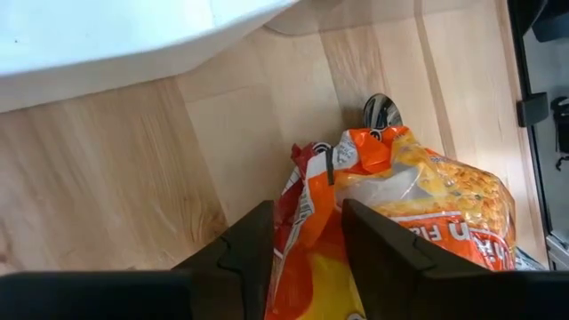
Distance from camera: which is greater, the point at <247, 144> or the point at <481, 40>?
the point at <481, 40>

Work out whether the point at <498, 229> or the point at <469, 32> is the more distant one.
the point at <469, 32>

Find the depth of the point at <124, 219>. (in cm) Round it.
about 12 cm

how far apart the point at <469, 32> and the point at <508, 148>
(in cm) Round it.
about 12 cm

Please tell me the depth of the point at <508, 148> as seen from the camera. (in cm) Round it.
about 28 cm

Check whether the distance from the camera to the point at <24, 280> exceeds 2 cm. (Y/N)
Y

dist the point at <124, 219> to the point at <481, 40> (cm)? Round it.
about 31 cm

